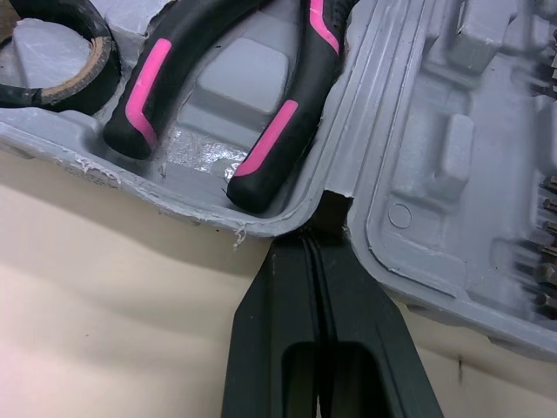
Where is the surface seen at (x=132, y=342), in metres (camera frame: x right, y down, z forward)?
(-0.038, 0.035, 0.092)

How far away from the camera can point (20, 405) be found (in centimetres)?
8.4

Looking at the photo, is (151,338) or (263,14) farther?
(263,14)

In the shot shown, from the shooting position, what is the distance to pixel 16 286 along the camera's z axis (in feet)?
0.307

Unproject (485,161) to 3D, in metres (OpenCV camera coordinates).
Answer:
(0.069, -0.016, 0.108)

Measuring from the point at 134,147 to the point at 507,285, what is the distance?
0.111m

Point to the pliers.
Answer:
(291, 121)

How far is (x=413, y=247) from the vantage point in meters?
0.088

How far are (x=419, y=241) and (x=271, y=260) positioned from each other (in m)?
0.045

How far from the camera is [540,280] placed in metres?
0.098

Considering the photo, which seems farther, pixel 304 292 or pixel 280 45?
pixel 280 45

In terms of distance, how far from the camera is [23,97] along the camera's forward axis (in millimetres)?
88

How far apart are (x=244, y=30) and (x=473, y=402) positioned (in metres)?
0.134

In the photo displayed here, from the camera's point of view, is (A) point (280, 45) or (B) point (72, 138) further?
(A) point (280, 45)

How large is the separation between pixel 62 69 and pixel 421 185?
0.109m

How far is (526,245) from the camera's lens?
0.327 feet

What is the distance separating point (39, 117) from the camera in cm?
8.3

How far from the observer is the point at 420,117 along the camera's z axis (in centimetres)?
10.8
